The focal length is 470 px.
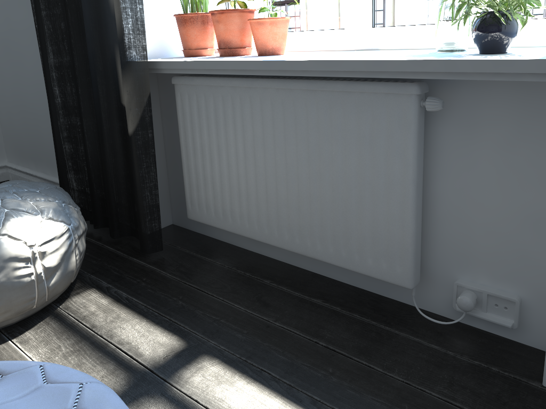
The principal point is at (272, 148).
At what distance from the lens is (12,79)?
9.01 feet

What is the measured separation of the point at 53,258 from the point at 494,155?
1334mm

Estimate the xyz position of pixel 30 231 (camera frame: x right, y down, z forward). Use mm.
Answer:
(-749, 256, 1448)

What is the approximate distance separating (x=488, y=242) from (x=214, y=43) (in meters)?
1.32

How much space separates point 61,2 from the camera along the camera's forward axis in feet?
6.34

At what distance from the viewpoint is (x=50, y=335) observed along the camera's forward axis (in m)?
1.41

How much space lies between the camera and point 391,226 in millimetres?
1346

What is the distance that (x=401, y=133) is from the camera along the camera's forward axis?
1.27m

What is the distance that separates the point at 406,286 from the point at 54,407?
0.99 m

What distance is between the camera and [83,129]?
2.01 meters

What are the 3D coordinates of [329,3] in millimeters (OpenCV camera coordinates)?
(224, -570, 1848)

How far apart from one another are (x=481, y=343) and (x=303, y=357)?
49cm

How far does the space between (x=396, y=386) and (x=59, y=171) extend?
1.71 metres

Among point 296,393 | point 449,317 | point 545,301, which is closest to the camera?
point 296,393

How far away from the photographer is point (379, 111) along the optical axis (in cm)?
129

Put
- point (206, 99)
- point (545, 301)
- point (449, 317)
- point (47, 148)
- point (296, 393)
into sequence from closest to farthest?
point (296, 393), point (545, 301), point (449, 317), point (206, 99), point (47, 148)

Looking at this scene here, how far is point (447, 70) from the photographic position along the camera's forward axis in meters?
1.10

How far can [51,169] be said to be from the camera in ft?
8.74

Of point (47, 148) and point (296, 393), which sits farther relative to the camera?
point (47, 148)

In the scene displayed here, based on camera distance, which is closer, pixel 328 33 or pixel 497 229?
pixel 497 229

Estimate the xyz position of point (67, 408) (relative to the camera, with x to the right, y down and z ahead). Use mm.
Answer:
(-285, 361, 653)

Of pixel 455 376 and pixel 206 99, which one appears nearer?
pixel 455 376

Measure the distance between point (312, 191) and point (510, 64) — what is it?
70 cm
